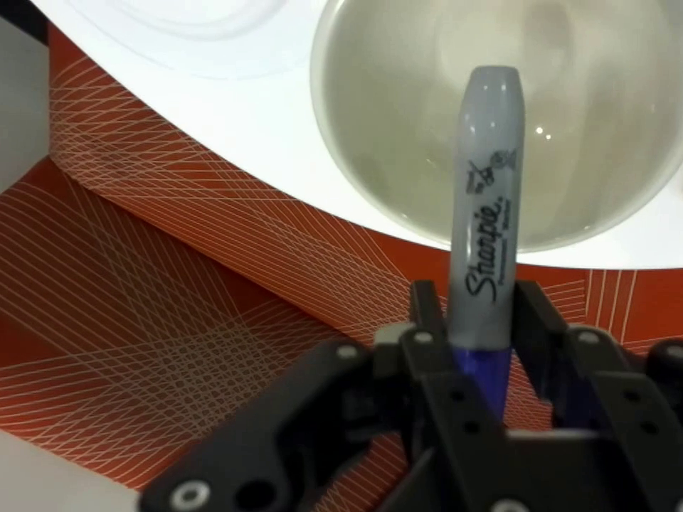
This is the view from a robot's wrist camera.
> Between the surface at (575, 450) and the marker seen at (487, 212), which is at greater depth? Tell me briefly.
The marker seen at (487, 212) is deeper.
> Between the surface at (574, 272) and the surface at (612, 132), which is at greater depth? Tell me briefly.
The surface at (574, 272) is deeper.
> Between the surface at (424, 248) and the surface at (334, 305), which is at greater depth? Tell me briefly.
The surface at (334, 305) is deeper.
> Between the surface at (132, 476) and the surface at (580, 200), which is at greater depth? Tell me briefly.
The surface at (132, 476) is deeper.
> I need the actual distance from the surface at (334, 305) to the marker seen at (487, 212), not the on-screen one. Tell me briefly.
Best guess: 28.5 in.
